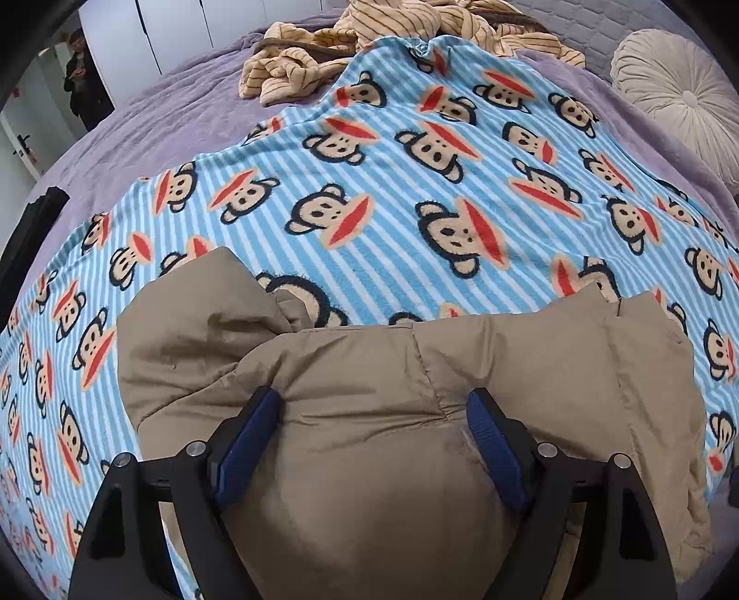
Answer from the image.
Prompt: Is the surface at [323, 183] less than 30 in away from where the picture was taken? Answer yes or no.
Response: yes

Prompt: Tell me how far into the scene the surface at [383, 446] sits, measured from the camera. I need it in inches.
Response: About 4.0 in from the camera.

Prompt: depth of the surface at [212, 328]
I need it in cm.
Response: Somewhere near 12.3 cm.

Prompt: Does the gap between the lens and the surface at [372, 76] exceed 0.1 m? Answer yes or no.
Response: yes

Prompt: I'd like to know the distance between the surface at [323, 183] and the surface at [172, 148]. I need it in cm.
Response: My estimate is 34.1 cm.

